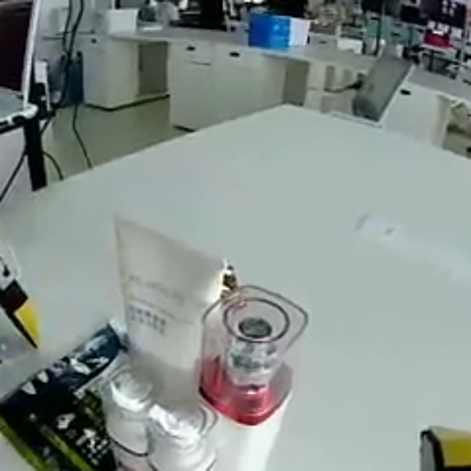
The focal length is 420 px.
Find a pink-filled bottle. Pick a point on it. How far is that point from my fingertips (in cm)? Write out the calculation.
Where the fingertips would meet: at (243, 421), depth ≈ 12.8 cm
Pink-filled bottle: at (255, 330), depth ≈ 16.8 cm
Forward = object depth - fingertip depth = 16.8 - 12.8 = 4.0 cm
Right of the fingertips ≈ 0.8 cm
Down from the fingertips ≈ -2.3 cm
Distance = sqrt(forward^2 + right^2 + down^2) = sqrt(4.0^2 + 0.8^2 + (-2.3)^2) = 4.7 cm
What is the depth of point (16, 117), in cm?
54.1
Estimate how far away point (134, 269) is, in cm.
19.1
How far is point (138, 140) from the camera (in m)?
2.883
